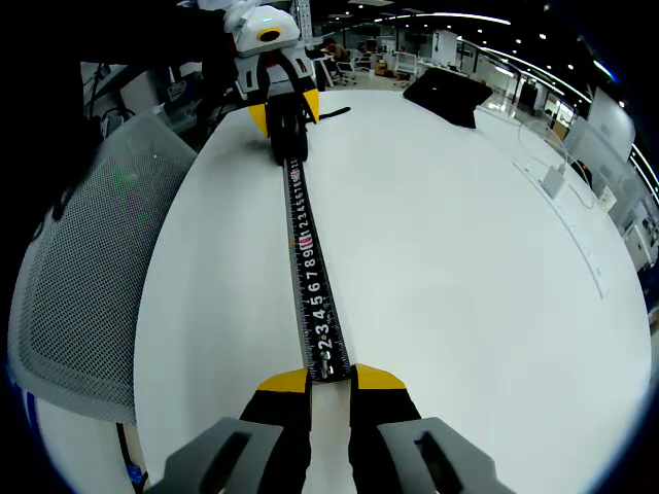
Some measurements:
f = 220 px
**Question:** I want to know how far point (159, 243) is from point (451, 364). Report lengths in cm.
**Answer:** 30.9

**Question:** I want to know how far point (386, 204) is from the camera. Report lengths in cm.
**Answer:** 20.3

**Question:** Calculate the distance from point (386, 204) to point (282, 313). Report lengths in cm.
**Answer:** 13.9

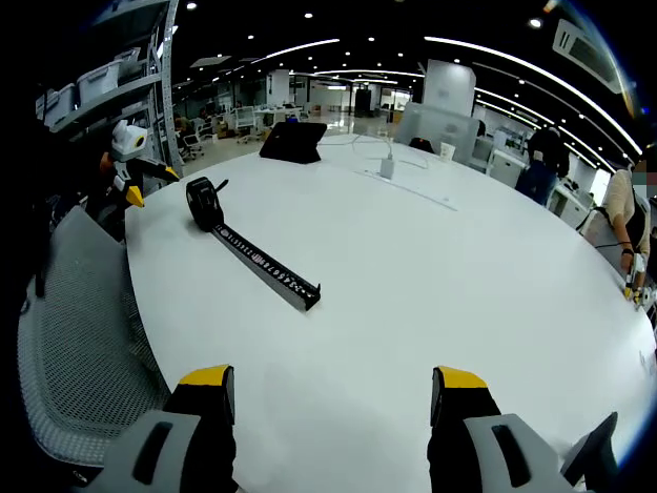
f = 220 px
**Question:** I want to know how far point (224, 246) is from point (404, 437). Report lengths in cm.
**Answer:** 33.3

**Question:** I want to know how far point (397, 222) is from the camera. Report lengths in cm.
**Answer:** 37.4

**Question:** Calculate the distance from point (226, 132) to point (375, 387). Report lengths in cm.
**Answer:** 523.4

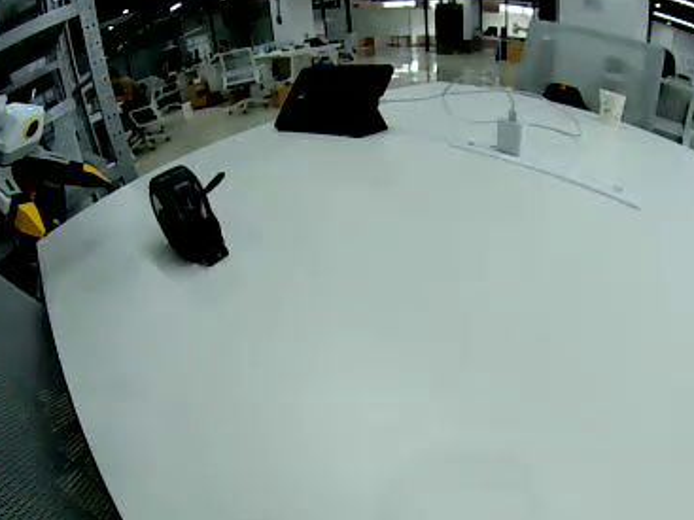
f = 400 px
**Question:** I want to know how far point (218, 333) is from point (171, 475). Report lengths in cm.
**Answer:** 11.6

**Question:** I want to know how far point (662, 490) is from the camera. Report lengths in cm.
**Answer:** 13.9

**Question:** Calculate the distance from point (662, 490) to point (225, 369). Report lengths in cm.
**Answer:** 28.3

